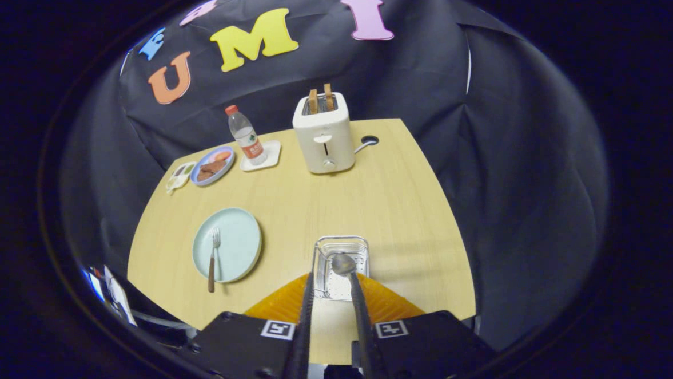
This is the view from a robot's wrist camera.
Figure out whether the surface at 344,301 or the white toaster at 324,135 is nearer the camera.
surface at 344,301
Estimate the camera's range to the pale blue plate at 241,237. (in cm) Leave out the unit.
37
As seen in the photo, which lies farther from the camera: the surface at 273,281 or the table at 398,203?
table at 398,203
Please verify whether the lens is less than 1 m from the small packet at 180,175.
Yes.
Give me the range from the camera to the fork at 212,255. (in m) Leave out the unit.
0.33
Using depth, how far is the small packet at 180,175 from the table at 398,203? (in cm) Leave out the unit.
81
